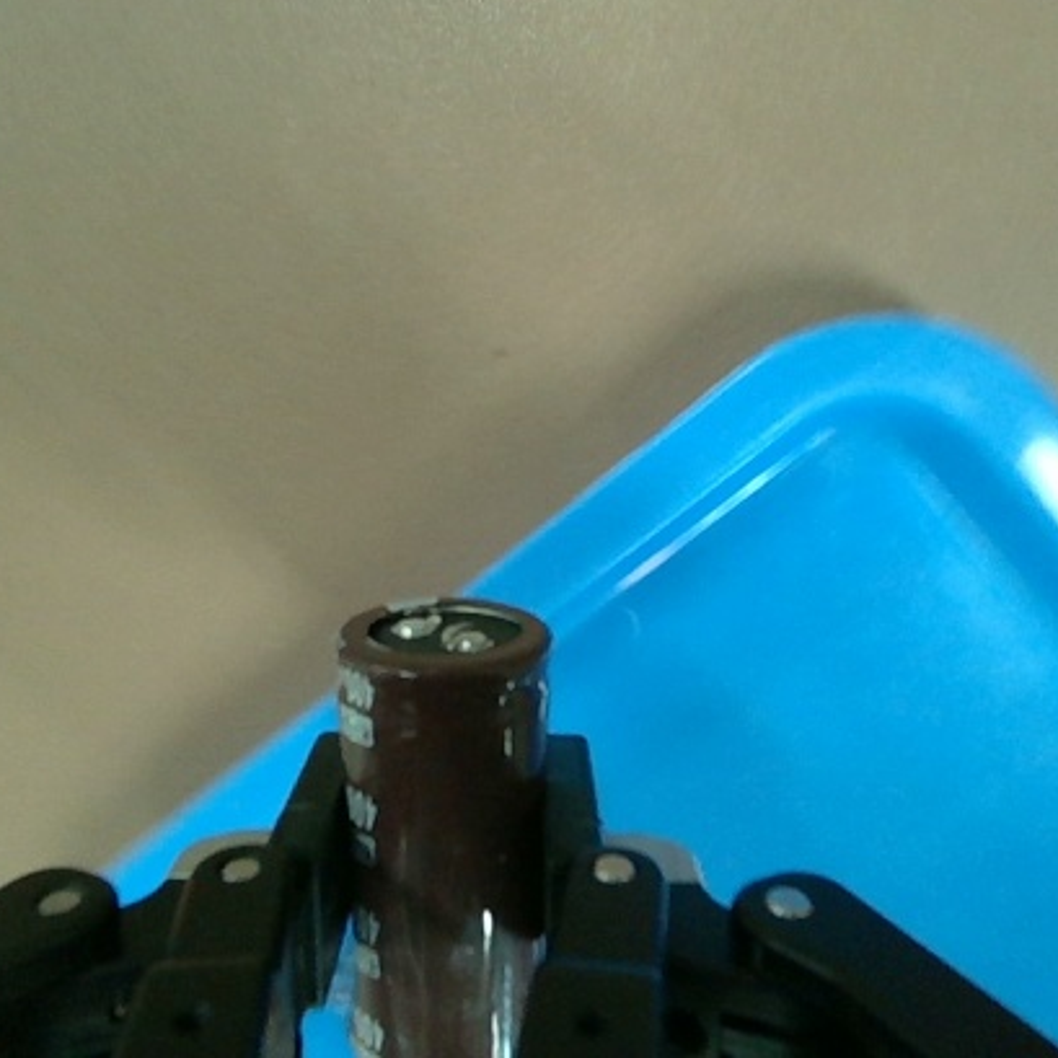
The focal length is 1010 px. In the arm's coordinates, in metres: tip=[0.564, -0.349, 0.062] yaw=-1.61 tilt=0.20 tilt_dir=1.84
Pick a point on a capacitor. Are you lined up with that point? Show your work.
Capacitor: at (443, 774)
Going straight down, the gripper lands at: (449, 827)
Offset right in the image: about 0.008 m
Offset up in the image: about 0.025 m
Image right, in the arm's axes = (cos(yaw), sin(yaw)) = (cos(-1.61), sin(-1.61)) = (-0.039, -0.999)
Image up, in the arm's axes = (-sin(yaw), cos(yaw)) = (0.999, -0.039)
Move = offset right * image right + offset up * image up = 0.008 * (-0.039, -0.999) + 0.025 * (0.999, -0.039) = (0.025, -0.009) m
Target = tip + move = (0.564, -0.349) + (0.025, -0.009) = (0.589, -0.358) m
Distance to move = sqrt(0.025^2 + (-0.009)^2) = 0.027 m
Lined up (within 0.02 m)? 0.027 >= 0.02, so no
